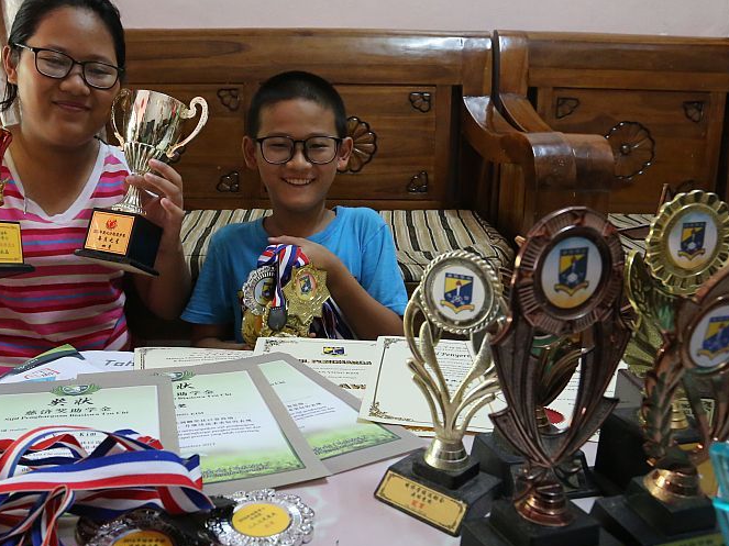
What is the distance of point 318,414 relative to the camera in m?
0.68

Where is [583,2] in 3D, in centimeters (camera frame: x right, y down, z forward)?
(73, -91, 231)

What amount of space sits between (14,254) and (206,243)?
0.63 meters

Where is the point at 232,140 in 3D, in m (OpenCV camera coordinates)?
(-0.40, -0.40, 1.88)

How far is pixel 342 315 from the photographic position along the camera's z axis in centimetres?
110

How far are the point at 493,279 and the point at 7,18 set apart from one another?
5.47 ft

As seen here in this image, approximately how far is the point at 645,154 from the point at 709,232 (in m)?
1.71

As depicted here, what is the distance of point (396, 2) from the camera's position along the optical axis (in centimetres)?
221

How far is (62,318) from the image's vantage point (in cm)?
103

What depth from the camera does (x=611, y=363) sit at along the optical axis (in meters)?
0.48

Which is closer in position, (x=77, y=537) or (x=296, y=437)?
(x=77, y=537)

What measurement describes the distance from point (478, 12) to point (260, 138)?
4.70ft

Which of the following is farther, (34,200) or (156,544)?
(34,200)

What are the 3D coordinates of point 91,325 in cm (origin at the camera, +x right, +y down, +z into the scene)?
(-48, 9, 107)

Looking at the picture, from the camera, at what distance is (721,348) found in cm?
47

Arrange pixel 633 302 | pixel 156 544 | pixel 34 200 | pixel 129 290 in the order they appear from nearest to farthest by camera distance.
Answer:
1. pixel 156 544
2. pixel 633 302
3. pixel 34 200
4. pixel 129 290

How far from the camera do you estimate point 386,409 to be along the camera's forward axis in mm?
710

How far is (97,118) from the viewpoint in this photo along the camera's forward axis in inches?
37.8

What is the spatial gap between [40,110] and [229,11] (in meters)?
1.36

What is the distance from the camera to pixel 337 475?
0.58 m

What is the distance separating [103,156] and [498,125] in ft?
3.67

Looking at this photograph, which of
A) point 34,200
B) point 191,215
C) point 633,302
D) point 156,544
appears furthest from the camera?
point 191,215

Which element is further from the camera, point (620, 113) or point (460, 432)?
point (620, 113)
